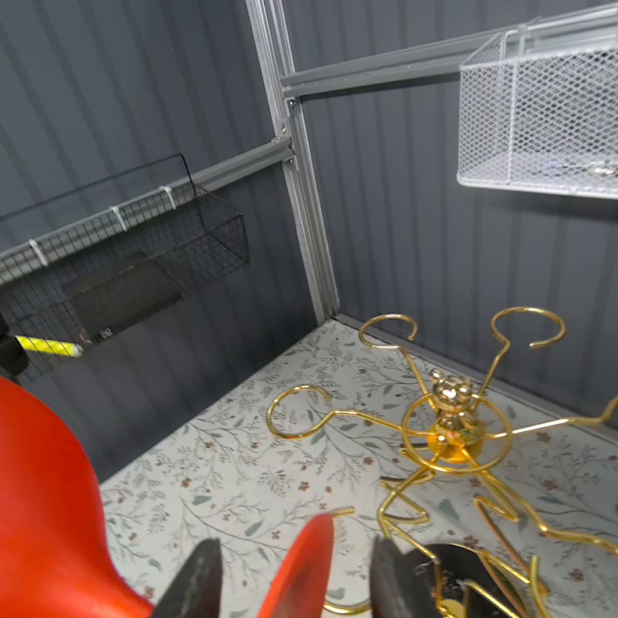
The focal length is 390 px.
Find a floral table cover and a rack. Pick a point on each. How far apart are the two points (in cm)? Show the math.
Floral table cover: pixel (231, 484), depth ≈ 63.5 cm
Rack: pixel (92, 264), depth ≈ 62.6 cm
Offset across the image ≈ 40.0 cm
Depth offset = 63.5 − 62.6 = 0.9 cm
Total distance = √(offset across the image² + depth offset²) = √(40.0² + 0.9²) = 40.0 cm
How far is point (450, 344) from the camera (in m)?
0.747
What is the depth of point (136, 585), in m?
0.541
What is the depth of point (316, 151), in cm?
77.0
